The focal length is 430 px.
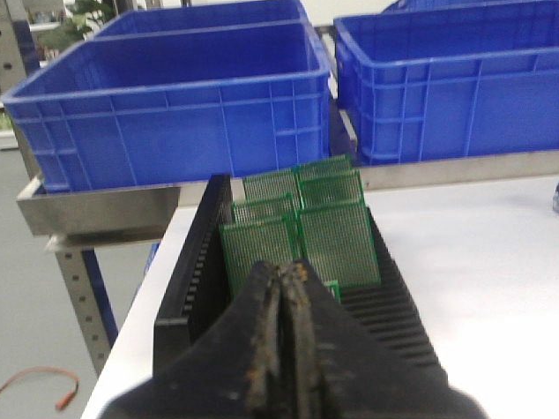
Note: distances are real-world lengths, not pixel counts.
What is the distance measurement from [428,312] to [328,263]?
0.099m

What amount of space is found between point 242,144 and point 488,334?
0.373 meters

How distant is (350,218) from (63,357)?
138.7cm

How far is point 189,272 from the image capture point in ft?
1.012

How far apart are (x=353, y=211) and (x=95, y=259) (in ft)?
2.105

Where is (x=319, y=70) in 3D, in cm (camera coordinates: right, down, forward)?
(5.1, -17.8, 54.6)

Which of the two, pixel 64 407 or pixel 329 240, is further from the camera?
pixel 64 407

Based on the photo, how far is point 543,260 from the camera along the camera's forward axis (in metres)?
0.441

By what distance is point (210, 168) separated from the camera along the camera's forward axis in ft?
2.000

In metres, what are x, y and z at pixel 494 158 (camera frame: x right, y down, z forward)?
(0.301, -0.072, 0.608)

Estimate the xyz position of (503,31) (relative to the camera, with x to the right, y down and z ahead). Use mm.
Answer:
(424, -337, 811)

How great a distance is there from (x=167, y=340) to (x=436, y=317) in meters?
0.236

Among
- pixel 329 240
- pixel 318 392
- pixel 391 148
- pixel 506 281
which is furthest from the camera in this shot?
pixel 391 148

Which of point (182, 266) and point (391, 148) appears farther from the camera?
point (391, 148)

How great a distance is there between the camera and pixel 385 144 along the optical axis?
60.2 centimetres

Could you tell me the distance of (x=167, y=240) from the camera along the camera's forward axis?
0.539 meters

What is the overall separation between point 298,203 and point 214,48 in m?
0.474

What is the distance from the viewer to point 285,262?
37.3cm

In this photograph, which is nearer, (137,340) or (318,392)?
(318,392)

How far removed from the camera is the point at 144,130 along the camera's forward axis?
1.872 feet

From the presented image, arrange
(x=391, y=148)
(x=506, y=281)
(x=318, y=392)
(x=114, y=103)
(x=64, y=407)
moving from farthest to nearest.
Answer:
(x=64, y=407)
(x=391, y=148)
(x=114, y=103)
(x=506, y=281)
(x=318, y=392)

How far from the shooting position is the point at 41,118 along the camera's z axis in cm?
55.2

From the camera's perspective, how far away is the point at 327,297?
0.324 ft
